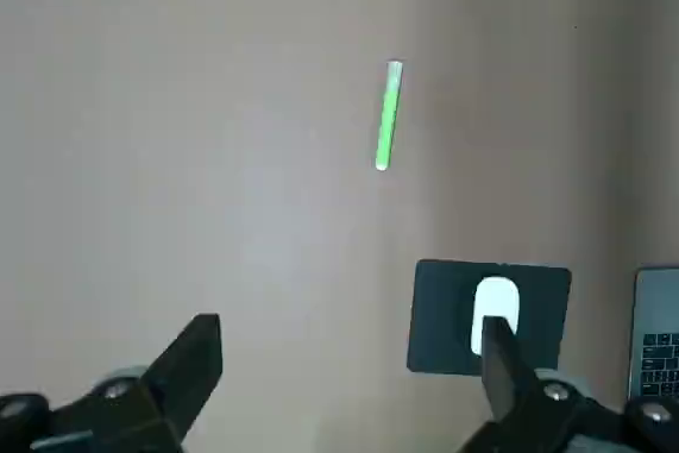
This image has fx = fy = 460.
(1) Should the hand be moved left or right to match up with the green pen at (394, 67)?
A) right
B) left
Solution: A
(2) what's the forward distance to the green pen at (394, 67) from the fingertips along the gripper's pointing direction
A) 81 millimeters
B) 245 millimeters
C) 141 millimeters
D) 426 millimeters
Solution: D
